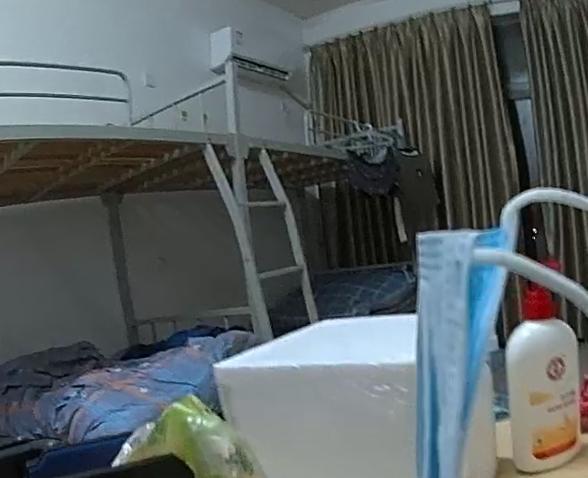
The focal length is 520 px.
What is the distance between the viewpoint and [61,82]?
8.381 ft

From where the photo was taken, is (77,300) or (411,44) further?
(411,44)

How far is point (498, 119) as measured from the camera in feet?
11.550

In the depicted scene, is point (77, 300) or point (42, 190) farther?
point (77, 300)

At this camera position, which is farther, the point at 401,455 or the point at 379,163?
the point at 379,163

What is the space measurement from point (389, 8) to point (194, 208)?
2.305 metres

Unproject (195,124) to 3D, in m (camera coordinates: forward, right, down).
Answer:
(3.347, -0.676, -0.771)

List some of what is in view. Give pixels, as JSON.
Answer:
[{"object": "face mask", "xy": [449, 363]}]

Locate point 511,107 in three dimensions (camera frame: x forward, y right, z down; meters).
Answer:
(3.536, 1.527, -1.043)

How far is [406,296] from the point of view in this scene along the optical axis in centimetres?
352.7

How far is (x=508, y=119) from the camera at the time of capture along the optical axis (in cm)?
349.1

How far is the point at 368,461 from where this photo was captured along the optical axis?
1.004 feet

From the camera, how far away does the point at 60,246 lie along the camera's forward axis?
8.088ft

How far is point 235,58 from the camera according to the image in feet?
11.516

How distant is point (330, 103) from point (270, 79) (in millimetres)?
574

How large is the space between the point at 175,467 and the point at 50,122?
277.3 cm

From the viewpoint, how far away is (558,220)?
326.0cm

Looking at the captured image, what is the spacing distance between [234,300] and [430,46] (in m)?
2.392
